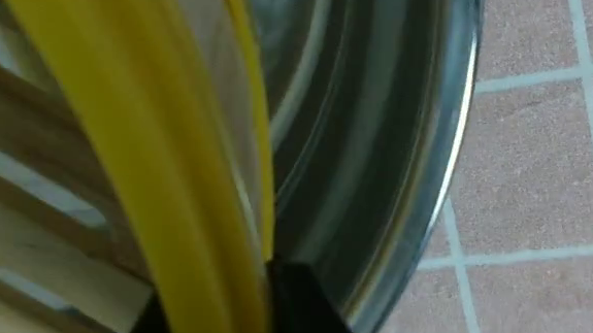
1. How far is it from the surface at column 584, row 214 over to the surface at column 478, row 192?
0.026m.
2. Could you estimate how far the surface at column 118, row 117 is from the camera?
0.067m.
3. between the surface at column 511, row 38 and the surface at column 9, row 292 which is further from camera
The surface at column 511, row 38.
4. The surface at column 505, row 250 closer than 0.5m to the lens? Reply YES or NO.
YES.
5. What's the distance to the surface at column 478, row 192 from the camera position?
0.251m.
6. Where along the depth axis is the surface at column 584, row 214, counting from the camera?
0.246m.
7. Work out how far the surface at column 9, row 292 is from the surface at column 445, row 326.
0.161m.
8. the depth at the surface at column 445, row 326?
0.269m.
